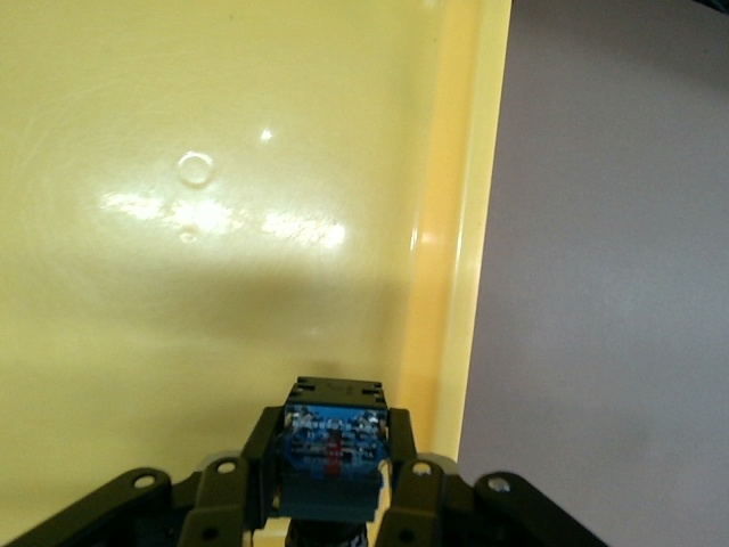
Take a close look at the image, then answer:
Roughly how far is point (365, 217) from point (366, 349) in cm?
6.6

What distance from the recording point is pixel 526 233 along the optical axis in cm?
24.3

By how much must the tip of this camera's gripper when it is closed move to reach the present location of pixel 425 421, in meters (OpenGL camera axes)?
(0.039, -0.010, -0.047)

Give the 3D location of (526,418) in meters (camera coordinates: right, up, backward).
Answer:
(0.091, -0.081, -0.249)

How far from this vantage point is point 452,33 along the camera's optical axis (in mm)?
217

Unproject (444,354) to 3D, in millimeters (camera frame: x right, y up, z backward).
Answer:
(36, -37, -204)

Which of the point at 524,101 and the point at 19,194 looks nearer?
the point at 19,194

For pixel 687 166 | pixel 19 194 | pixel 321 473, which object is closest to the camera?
pixel 321 473

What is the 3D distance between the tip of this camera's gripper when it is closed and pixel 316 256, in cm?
8.7

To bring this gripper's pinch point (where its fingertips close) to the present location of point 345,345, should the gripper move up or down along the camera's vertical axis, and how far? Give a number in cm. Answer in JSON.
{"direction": "up", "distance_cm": 2.5}

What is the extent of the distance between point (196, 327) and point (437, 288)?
0.11m

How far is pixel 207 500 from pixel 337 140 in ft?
0.54

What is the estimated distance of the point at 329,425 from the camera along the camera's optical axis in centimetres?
13.8

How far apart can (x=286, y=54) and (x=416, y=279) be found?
0.411ft

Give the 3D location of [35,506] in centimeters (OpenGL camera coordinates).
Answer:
(-14.4, -10.1, -19.0)

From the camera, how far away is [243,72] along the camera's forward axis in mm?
203

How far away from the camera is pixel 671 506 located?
0.910 feet

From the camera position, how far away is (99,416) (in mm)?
195

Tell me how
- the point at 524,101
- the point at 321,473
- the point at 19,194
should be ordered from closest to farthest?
1. the point at 321,473
2. the point at 19,194
3. the point at 524,101

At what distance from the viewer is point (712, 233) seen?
276mm

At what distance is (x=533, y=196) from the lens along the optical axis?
0.24 metres

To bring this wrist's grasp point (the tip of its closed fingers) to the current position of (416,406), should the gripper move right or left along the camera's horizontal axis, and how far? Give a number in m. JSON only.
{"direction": "right", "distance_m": 0.035}

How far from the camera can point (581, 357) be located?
256mm

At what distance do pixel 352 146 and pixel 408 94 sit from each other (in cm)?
4.0

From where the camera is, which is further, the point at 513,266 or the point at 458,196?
the point at 513,266

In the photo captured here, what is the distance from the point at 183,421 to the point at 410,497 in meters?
0.14
